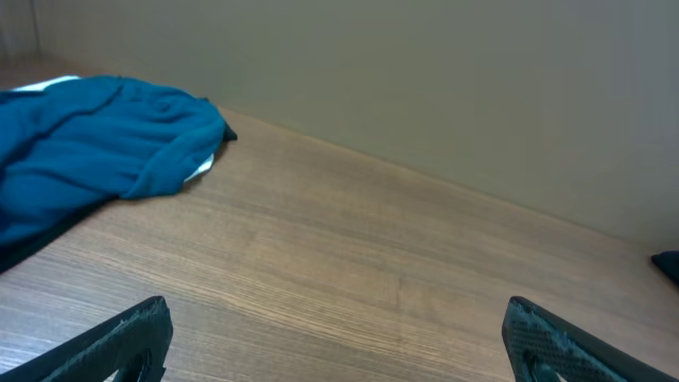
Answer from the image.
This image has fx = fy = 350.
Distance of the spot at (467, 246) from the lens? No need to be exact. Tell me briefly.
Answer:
That's 19 inches.
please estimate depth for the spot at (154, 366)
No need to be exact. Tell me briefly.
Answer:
Around 3 inches.
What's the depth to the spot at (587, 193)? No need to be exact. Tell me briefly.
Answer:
Somewhere near 24 inches.
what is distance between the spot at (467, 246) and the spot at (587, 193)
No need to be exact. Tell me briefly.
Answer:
Somewhere around 12 inches.
